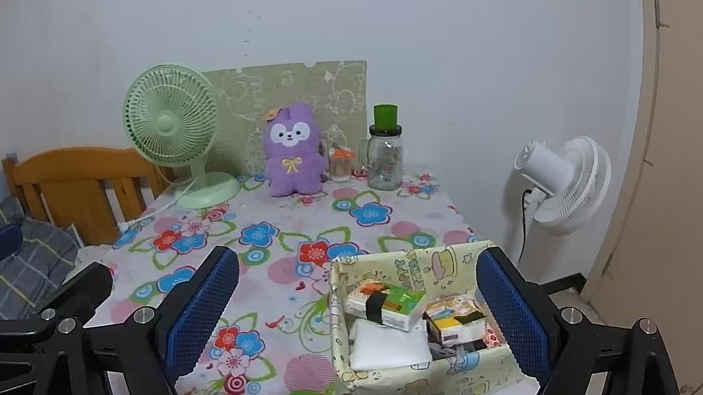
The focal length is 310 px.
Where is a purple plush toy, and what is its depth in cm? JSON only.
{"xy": [296, 165], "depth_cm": 67.3}
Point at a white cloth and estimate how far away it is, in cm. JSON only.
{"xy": [377, 347], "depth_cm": 24.4}
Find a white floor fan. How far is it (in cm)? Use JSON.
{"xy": [572, 179], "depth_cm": 66.6}
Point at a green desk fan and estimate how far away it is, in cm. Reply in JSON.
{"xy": [170, 113], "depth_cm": 51.1}
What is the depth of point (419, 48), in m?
0.734
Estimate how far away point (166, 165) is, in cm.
56.7
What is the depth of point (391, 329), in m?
0.271
